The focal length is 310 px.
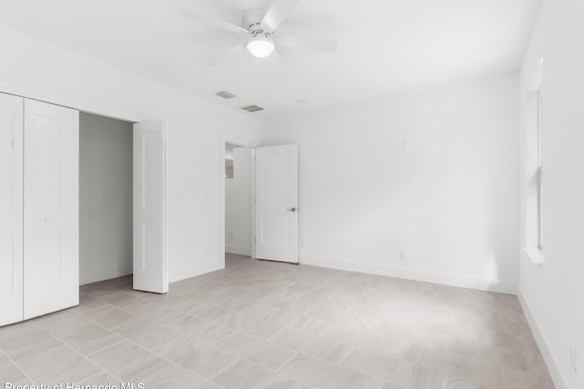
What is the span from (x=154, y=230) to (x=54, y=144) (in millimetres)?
1435

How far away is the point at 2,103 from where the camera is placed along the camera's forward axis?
9.16 feet

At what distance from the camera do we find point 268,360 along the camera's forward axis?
232 cm

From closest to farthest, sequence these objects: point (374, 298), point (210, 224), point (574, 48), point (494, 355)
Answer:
point (574, 48), point (494, 355), point (374, 298), point (210, 224)

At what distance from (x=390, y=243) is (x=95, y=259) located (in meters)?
4.45

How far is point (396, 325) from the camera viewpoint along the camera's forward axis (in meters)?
3.02

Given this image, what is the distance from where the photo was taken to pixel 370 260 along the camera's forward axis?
5.00m

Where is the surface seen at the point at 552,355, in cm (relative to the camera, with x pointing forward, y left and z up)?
(218, -178, -111)

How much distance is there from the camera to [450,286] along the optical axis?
4.33 metres

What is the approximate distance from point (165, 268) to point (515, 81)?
5.01 meters

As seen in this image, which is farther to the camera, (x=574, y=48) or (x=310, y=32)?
(x=310, y=32)

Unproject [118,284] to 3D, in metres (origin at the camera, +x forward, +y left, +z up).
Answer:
(4.30, 2.47, -1.28)

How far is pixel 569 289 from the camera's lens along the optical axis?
5.99ft

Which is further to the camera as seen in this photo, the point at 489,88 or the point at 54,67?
the point at 489,88

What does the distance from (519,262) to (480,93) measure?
7.31 ft

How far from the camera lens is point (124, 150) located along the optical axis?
4.93 meters

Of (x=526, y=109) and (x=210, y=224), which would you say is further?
(x=210, y=224)

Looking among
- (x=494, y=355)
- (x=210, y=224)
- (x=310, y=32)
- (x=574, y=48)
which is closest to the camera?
(x=574, y=48)

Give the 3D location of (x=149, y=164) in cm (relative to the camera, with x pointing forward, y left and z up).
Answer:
(392, 185, 38)

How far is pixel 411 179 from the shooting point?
15.3ft

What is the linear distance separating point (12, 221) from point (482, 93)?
220 inches

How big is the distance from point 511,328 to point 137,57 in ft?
15.6

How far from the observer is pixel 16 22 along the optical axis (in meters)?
2.73
